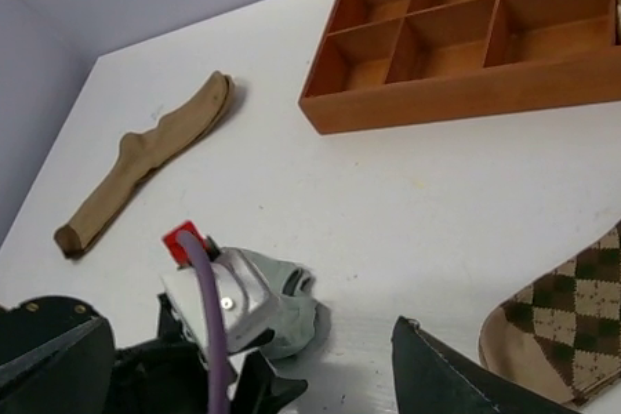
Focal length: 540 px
Q1. tcp to the long tan sock at pixel column 587, row 320 along the approach axis, how far
In cm, please. Leave out the unit.
A1. 10.7

Q2. How far do I need to slide sideways to line up with the long tan sock at pixel column 587, row 320 in cm? Leave out the unit. Use signs: + is right.
A2. 20.0

